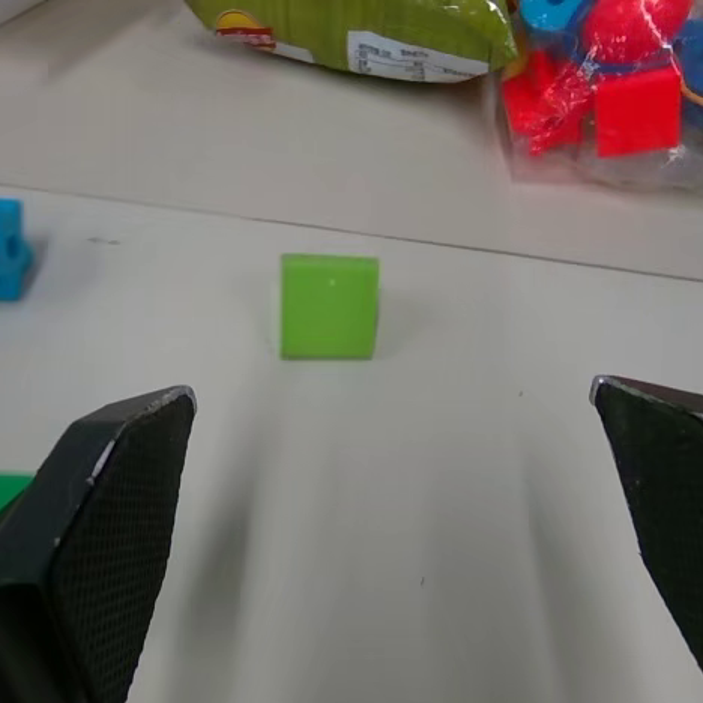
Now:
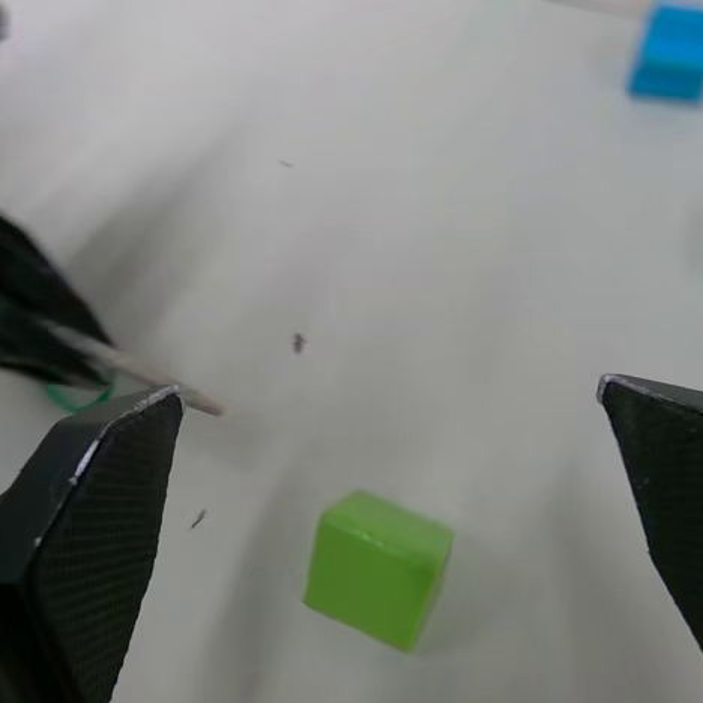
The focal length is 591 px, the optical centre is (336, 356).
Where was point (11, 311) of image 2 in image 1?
out of view
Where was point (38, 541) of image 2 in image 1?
on the gripper
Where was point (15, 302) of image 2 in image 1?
out of view
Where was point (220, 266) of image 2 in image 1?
out of view
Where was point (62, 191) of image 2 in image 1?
out of view
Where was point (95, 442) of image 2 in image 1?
on the gripper
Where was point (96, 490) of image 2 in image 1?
on the gripper
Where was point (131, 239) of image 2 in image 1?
out of view
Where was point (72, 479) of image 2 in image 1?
on the gripper
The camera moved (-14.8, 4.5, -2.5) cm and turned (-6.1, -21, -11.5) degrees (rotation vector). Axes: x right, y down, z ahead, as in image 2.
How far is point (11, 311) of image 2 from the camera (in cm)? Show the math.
Match in image 1: out of view, so can't triangulate
Depth by eye ≈ 14.3 cm
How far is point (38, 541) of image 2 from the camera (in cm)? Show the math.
Match in image 1: it moves with the camera, so can't triangulate
Depth by eye ≈ 5.8 cm
